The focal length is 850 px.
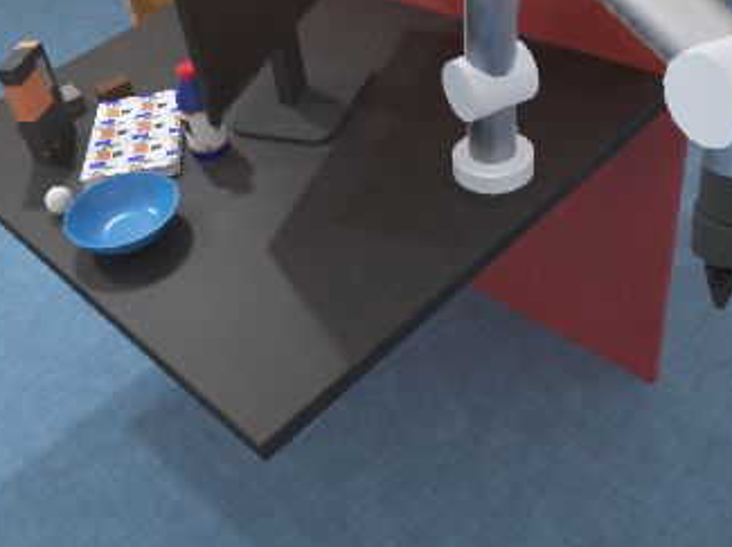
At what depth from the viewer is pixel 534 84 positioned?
3.432 ft

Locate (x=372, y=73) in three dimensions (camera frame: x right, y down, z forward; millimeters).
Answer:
(11, -326, 1371)

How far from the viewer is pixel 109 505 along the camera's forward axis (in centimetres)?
164.5

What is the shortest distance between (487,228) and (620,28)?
0.421 meters

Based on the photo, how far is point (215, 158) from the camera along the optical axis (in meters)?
1.263

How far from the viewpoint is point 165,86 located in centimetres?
144.3

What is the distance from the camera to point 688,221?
2.024 m

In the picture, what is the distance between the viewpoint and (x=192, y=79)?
1185 millimetres

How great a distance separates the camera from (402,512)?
1.579 metres

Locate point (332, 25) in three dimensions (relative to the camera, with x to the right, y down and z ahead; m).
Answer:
(-0.060, -0.451, 1.520)

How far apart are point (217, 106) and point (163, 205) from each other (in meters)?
0.174

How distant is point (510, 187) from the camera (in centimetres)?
111.8

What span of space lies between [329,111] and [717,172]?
2.258 ft

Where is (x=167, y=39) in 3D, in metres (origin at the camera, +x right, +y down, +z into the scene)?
(-0.379, -0.450, 1.573)

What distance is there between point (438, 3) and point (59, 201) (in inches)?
29.43

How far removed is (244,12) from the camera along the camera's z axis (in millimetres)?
1112
